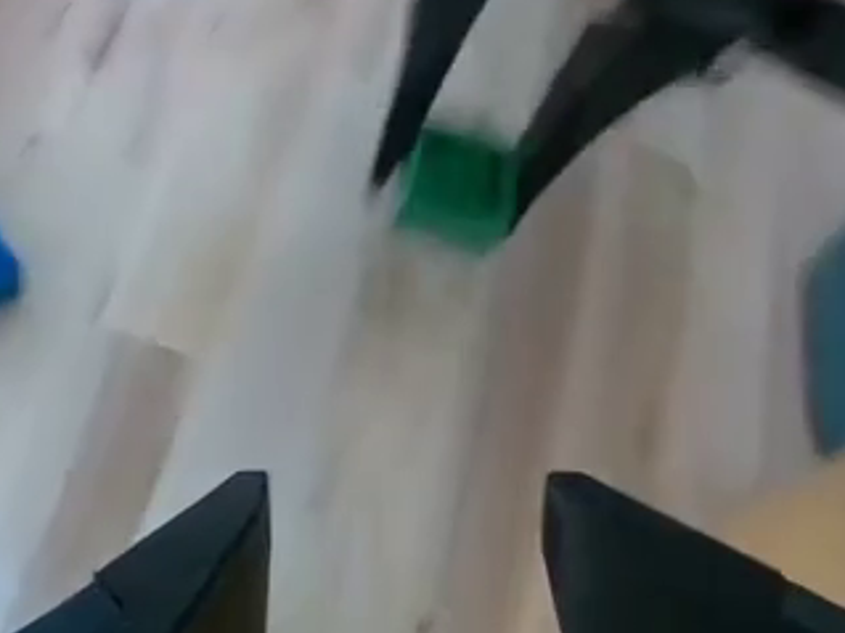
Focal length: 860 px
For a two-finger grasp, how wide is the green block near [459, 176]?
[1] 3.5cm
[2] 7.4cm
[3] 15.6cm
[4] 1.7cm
[1]
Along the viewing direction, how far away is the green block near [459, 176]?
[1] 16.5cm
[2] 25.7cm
[2]
